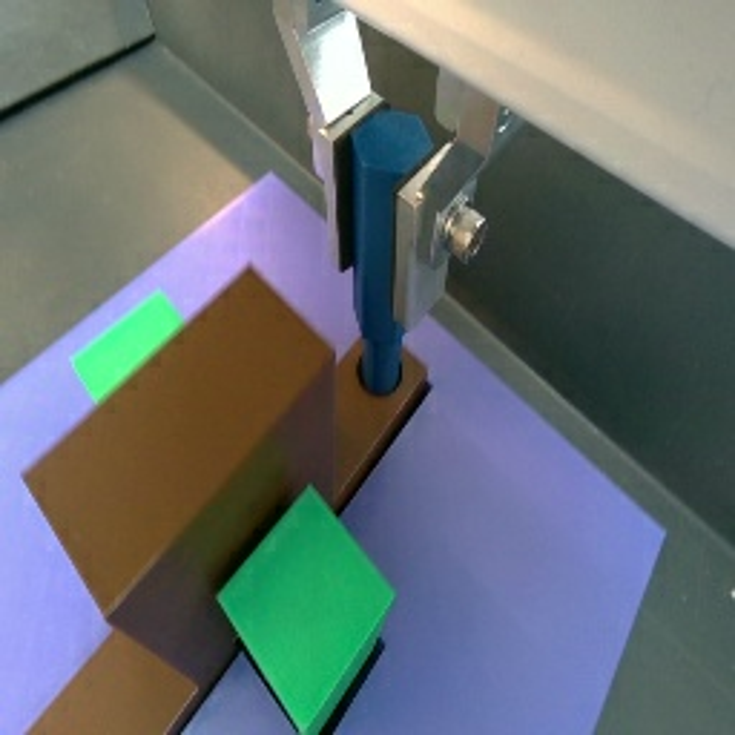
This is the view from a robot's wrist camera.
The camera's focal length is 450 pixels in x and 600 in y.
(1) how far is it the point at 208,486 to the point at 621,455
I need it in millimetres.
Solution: 239
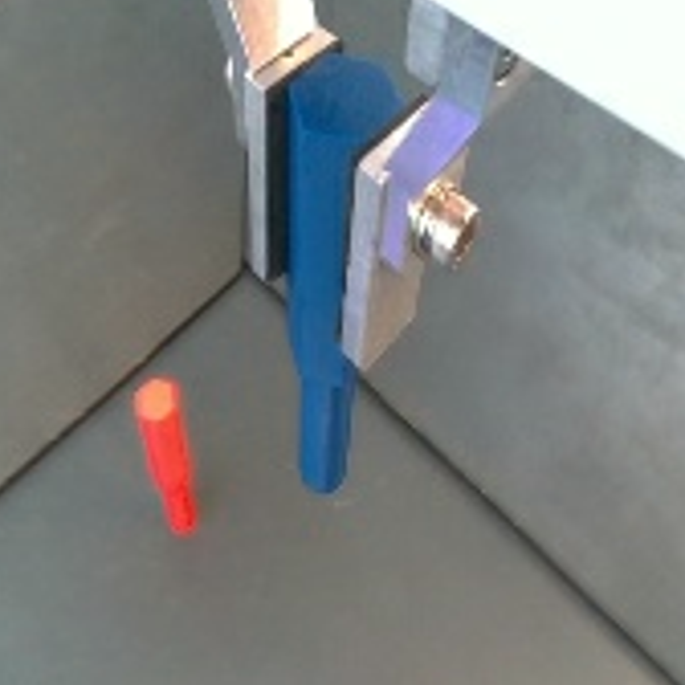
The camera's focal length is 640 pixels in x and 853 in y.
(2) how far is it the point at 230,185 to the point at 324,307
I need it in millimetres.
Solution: 384
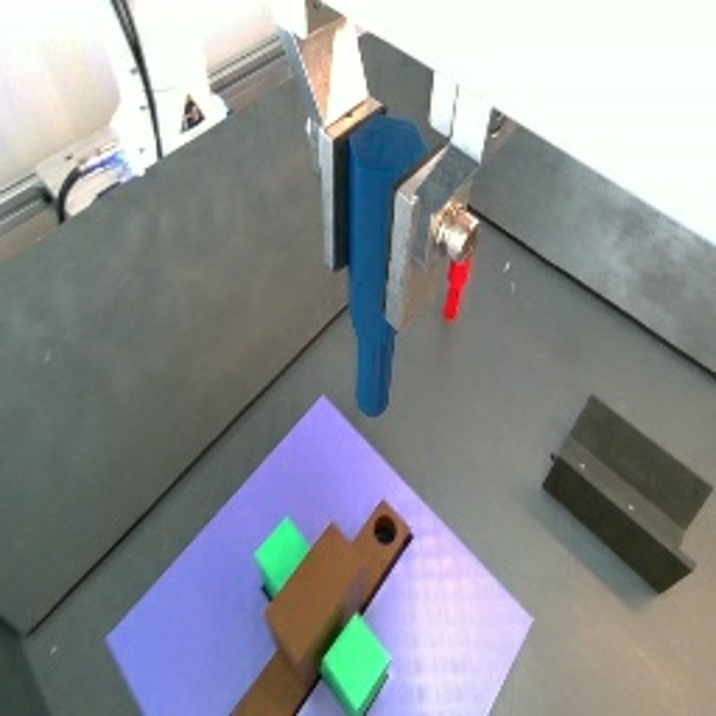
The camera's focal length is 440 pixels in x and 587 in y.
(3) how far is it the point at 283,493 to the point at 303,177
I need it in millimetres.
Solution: 281
